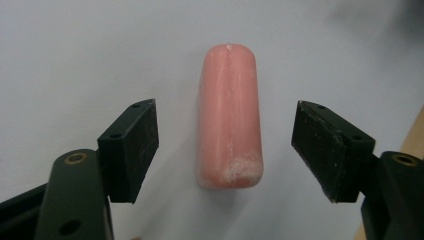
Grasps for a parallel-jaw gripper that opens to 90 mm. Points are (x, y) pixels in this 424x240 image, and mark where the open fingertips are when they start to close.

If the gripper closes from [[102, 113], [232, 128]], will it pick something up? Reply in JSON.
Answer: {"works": false, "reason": "finger_hits_object"}

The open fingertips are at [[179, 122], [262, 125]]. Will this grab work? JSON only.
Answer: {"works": true}

